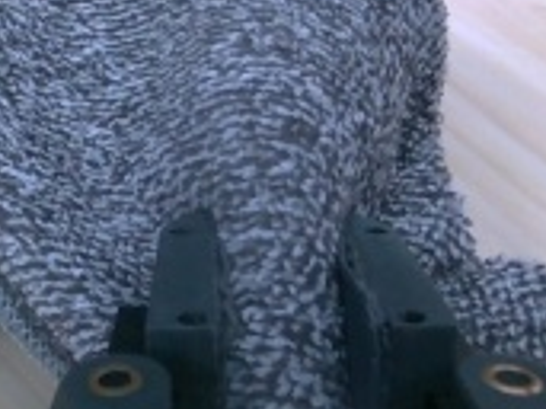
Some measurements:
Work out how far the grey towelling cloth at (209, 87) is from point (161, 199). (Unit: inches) About 0.7 in apart.
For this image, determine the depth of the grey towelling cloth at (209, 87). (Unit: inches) Approximately 4.1 in.
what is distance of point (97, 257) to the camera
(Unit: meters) Looks like 0.093 m.
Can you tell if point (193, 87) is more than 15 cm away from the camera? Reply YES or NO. NO.
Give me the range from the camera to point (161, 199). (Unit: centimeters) Close to 9.8 cm.
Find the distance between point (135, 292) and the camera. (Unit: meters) Its depth is about 0.091 m.
